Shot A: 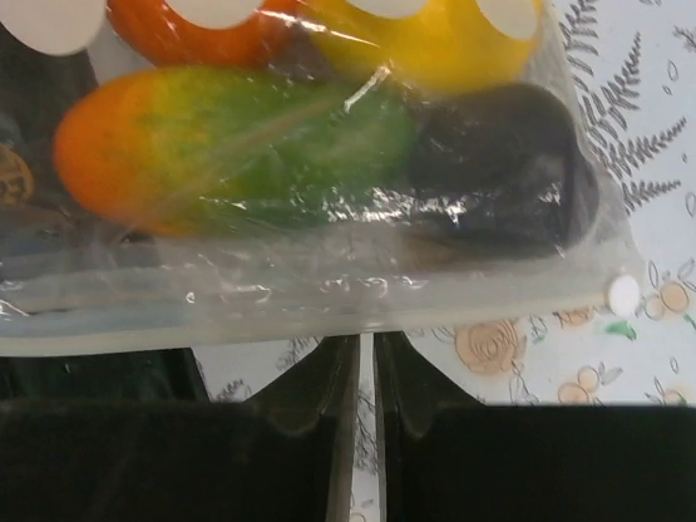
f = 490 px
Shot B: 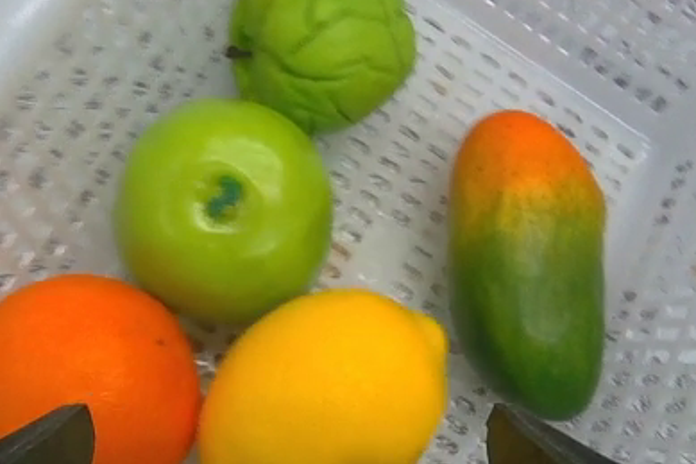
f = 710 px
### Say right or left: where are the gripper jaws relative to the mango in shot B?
left

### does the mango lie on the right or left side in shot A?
left

